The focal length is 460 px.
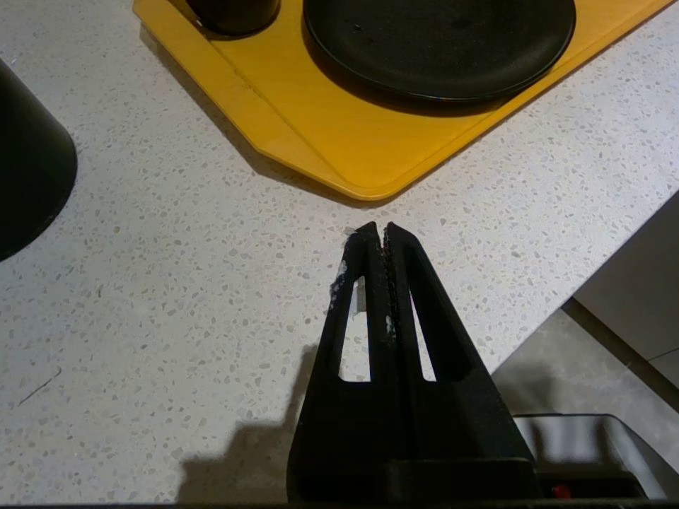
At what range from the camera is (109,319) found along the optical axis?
25.8 cm

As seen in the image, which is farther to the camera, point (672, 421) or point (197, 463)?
point (672, 421)

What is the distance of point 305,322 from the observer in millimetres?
257

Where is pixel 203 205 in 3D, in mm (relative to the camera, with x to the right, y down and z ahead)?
(-86, -31, 292)

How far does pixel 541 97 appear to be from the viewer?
33.2cm

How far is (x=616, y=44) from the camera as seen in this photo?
1.170ft

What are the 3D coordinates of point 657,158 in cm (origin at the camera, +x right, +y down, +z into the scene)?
(21.1, -6.4, 30.7)

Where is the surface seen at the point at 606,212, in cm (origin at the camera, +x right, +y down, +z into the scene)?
(16.6, -2.6, 28.9)

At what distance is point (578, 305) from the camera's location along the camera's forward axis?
43.48 inches

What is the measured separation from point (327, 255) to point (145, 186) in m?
0.129

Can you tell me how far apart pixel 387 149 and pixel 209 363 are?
0.174 meters

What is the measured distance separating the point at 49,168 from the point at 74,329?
4.05 inches

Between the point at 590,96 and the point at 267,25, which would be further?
the point at 267,25

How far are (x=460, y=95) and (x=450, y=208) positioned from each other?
0.254ft

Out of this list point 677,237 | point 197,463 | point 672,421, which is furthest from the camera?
point 672,421

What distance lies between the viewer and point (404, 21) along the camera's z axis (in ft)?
1.157

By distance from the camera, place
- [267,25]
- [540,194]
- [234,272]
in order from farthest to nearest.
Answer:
[267,25] → [540,194] → [234,272]

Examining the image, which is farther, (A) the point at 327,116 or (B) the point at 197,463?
(A) the point at 327,116

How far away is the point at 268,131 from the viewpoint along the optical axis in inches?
11.06

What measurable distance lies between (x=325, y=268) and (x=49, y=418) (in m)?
0.164

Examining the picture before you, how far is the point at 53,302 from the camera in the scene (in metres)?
0.263

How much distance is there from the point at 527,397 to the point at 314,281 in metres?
0.947

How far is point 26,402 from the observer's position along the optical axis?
23.8 cm
